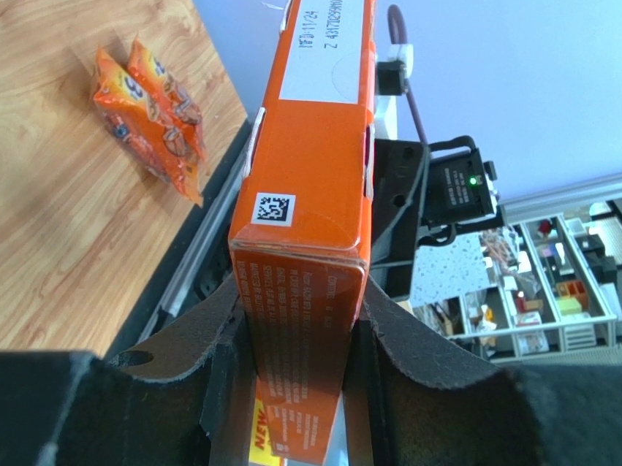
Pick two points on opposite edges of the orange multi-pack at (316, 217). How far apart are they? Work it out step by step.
Real span ≈ 2.5 cm
Opposite edges: (234, 214), (370, 219)
Span in pixels = √((370 - 234)² + (219 - 214)²) = 136 px
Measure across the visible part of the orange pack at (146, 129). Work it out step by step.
Real span ≈ 5.2 cm
Opposite edges: (128, 147), (166, 111)
Span in pixels = √((166 - 128)² + (147 - 111)²) = 52 px
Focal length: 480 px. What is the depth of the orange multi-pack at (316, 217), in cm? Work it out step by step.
Distance from the camera = focal length · real span / span in pixels = 480 · 2.5 / 136 = 8.8 cm
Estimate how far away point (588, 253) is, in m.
4.60
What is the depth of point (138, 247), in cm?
44.7
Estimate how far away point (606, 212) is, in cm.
487.1
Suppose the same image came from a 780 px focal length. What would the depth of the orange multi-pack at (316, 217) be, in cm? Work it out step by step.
Distance from the camera = focal length · real span / span in pixels = 780 · 2.5 / 136 = 14.3 cm
